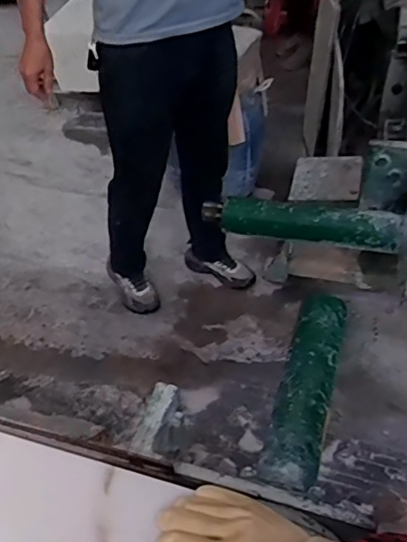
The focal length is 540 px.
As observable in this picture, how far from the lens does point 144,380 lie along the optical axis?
1706mm

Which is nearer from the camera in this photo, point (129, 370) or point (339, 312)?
point (339, 312)

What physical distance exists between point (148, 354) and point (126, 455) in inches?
44.27

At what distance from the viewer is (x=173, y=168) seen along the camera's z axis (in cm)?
223.3

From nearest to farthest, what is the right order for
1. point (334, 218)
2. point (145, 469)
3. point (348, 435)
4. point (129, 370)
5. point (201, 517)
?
point (201, 517), point (145, 469), point (334, 218), point (348, 435), point (129, 370)

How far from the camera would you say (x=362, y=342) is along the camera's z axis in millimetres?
1745

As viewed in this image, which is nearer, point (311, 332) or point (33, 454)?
point (33, 454)

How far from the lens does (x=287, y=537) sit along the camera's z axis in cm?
57.8

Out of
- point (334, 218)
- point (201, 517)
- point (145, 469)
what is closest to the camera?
point (201, 517)

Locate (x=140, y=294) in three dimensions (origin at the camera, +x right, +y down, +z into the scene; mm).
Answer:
(-222, 84, 1887)

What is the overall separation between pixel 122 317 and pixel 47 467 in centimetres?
124.1

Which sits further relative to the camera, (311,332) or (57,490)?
(311,332)

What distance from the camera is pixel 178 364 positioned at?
175.1cm

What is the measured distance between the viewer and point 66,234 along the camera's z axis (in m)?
2.21

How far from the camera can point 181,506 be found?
24.21 inches

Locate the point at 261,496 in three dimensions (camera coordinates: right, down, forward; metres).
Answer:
(0.074, 0.287, 0.684)

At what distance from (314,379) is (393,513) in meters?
0.71

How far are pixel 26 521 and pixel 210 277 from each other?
1.45m

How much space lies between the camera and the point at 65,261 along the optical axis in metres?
2.18

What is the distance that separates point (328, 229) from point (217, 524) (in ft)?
2.50

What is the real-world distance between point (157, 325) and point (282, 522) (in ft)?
4.33

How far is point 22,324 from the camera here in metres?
1.88

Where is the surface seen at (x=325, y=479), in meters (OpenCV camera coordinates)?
(0.324, 0.552, 1.436)
